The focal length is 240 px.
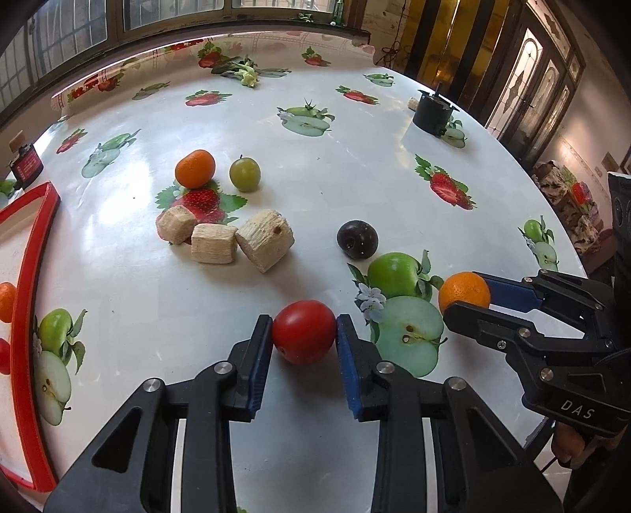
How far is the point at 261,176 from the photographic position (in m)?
0.203

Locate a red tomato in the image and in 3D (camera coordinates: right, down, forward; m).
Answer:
(302, 331), at (0.000, 0.033, 0.106)

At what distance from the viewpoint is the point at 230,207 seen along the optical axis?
7.10 inches

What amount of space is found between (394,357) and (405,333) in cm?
1.8

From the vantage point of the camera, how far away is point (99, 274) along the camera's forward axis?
13.4 centimetres

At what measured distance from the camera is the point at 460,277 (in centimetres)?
12.2

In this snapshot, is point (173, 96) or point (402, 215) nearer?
point (402, 215)

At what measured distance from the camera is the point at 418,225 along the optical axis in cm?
19.5

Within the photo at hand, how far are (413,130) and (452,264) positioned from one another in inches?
9.73

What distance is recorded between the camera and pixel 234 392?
0.071 meters

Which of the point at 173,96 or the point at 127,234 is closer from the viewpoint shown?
the point at 127,234

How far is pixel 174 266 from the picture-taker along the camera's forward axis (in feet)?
0.484

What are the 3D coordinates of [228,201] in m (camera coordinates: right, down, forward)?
(-0.059, -0.046, 0.184)

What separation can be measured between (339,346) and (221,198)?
144 millimetres

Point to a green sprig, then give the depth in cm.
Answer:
(242, 73), 33.2 cm

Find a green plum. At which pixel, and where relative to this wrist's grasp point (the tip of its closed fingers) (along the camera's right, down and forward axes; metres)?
(245, 174), offset (-0.045, -0.100, 0.048)

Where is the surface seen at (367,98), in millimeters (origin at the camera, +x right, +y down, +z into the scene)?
(118, -292, 362)

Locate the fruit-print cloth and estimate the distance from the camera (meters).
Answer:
[355,177], 0.218 meters

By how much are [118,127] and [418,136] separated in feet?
1.494

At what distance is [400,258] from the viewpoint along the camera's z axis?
173 mm

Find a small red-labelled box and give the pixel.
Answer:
(26, 163)

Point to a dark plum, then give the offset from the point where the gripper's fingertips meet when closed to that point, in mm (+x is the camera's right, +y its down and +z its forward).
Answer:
[357, 240], offset (35, -47, 24)

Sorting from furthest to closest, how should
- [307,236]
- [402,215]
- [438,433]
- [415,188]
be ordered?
[415,188], [402,215], [307,236], [438,433]
